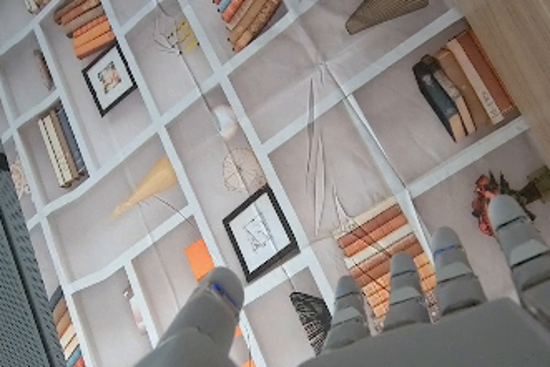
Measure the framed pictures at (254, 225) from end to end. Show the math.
True size ~ 10.4 cm
Edges: (243, 203), (274, 266)
Size in pixels = sqrt((274 - 243)**2 + (266 - 203)**2) = 70 px
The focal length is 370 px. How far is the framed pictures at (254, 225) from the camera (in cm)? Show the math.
Distance = focal length * true size / size in pixels = 370 * 10.4 / 70 = 55.0 cm
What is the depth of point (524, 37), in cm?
39.8
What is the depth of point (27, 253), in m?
1.43
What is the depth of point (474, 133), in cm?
50.0
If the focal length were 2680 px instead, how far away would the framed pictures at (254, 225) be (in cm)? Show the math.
Distance = focal length * true size / size in pixels = 2680 * 10.4 / 70 = 398.2 cm
